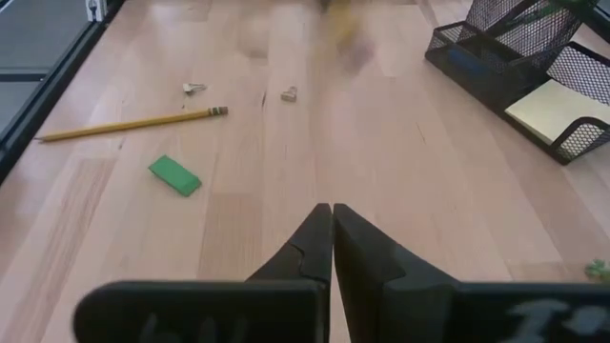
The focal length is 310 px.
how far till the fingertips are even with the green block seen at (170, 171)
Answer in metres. Approximately 0.164 m.
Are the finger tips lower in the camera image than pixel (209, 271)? Nope.
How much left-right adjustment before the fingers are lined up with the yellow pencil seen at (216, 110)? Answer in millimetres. Should be 105 mm left.
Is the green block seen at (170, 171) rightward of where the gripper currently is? Nope
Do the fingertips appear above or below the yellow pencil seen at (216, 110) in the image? In the image, the fingertips are below the yellow pencil seen at (216, 110).
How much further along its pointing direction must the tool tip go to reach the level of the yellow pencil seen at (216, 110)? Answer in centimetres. Looks like 23.7 cm.
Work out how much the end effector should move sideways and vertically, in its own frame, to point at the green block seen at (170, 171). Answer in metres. Shift 0.132 m left and 0.045 m down.
